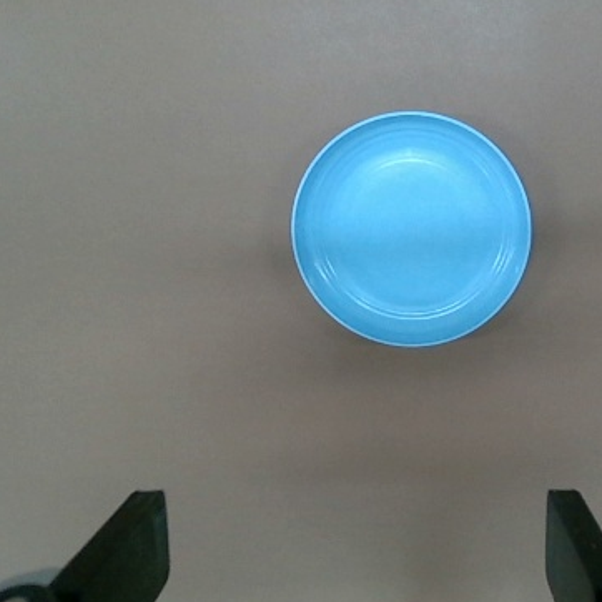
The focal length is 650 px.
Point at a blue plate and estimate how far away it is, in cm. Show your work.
Position in the image: (411, 220)
Endpoints: (291, 228), (529, 228)
Size in pixels = 529 - 291 = 238 px
Real size: about 19.6 cm
Depth = focal length * real size / size in pixels = 650 * 19.6 / 238 = 53.5 cm
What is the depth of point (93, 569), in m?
0.115
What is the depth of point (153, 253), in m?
0.568
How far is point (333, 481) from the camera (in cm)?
61.1
